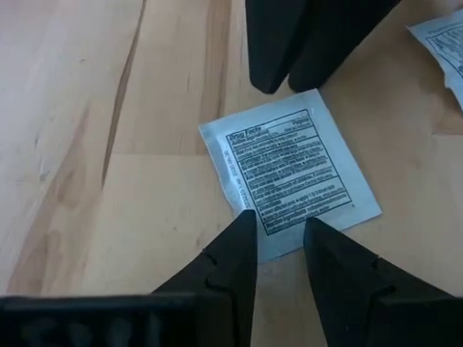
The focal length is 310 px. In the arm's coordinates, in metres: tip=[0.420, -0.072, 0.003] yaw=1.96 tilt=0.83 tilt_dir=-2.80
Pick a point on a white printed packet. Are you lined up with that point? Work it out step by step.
White printed packet: at (288, 173)
Going straight down, the gripper lands at: (282, 231)
Error right in the picture: about 0.003 m
Error up in the picture: about 0.023 m
Picture right, in the arm's axes = (cos(yaw), sin(yaw)) = (cos(1.96), sin(1.96)) = (-0.379, 0.925)
Picture up, in the arm's axes = (-sin(yaw), cos(yaw)) = (-0.925, -0.379)
Move = error right * picture right + error up * picture up = 0.003 * (-0.379, 0.925) + 0.023 * (-0.925, -0.379) = (-0.022, -0.006) m
New position = tip + move = (0.420, -0.072) + (-0.022, -0.006) = (0.398, -0.078) m
Distance to move = sqrt((-0.022)^2 + (-0.006)^2) = 0.023 m
Lined up (within 0.02 m)? 0.023 >= 0.02, so no
